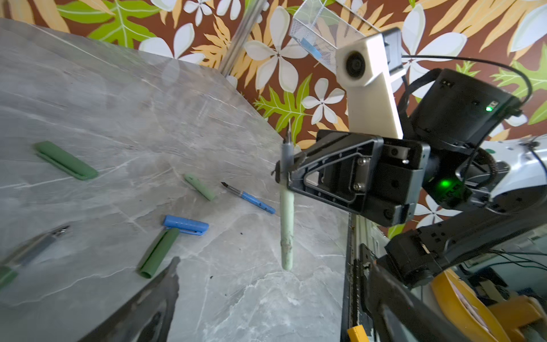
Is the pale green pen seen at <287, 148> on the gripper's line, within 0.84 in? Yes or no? No.
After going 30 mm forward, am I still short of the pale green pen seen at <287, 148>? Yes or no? Yes.
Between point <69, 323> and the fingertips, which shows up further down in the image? Point <69, 323>.
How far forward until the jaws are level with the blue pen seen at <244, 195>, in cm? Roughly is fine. 25 cm.
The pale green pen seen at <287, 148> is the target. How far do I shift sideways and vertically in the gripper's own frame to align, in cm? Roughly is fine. Right 1 cm, up 4 cm.
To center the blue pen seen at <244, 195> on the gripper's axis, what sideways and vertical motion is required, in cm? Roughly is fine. Left 5 cm, down 12 cm.
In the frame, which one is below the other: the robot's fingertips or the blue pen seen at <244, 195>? The robot's fingertips.
